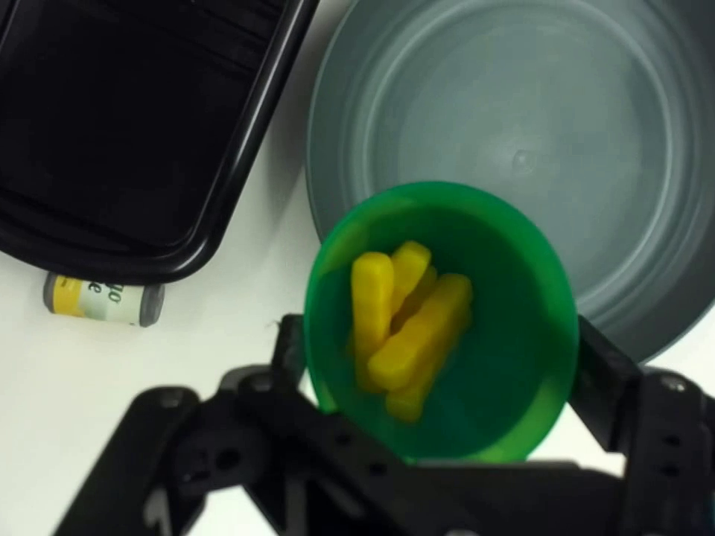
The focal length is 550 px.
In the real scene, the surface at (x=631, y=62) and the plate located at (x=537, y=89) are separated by 5.3 centimeters, point to point.
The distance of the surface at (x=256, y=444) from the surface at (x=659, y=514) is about 7.1 centimeters.
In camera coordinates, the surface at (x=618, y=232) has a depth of 32.9 centimeters.
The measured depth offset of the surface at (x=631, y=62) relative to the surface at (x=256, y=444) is 20.4 centimeters.
